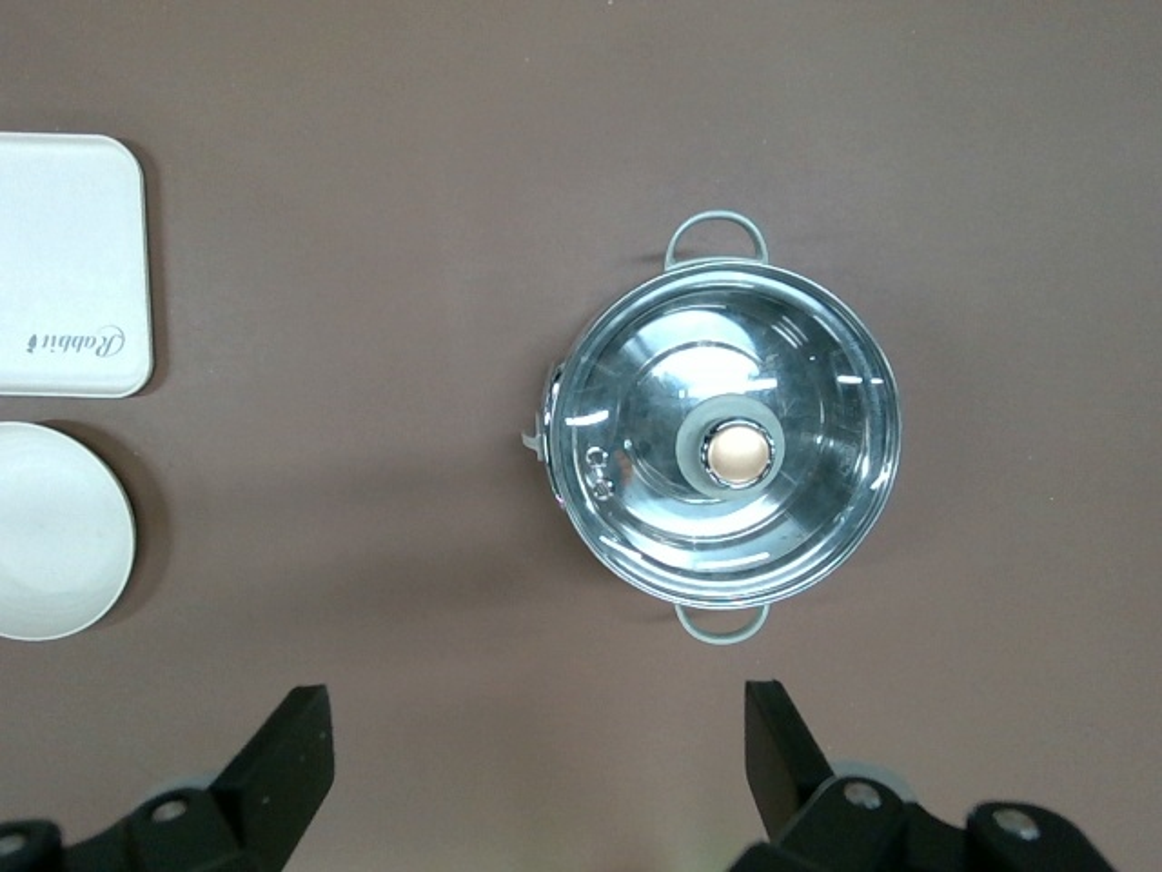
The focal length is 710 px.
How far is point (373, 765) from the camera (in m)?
0.66
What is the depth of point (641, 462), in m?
0.56
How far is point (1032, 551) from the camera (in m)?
0.61
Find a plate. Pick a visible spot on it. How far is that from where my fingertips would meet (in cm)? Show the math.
Where the fingertips would meet: pixel (539, 694), depth ≈ 16.4 cm
Plate: pixel (66, 513), depth ≈ 63.7 cm
Ahead = object depth - fingertip depth = 63.7 - 16.4 = 47.3 cm
Right of the fingertips ≈ -46.5 cm
Down from the fingertips ≈ 0.8 cm
Straight-line distance = √(ahead² + right² + down²) = √(47.3² + (-46.5)² + 0.8²) = 66.3 cm
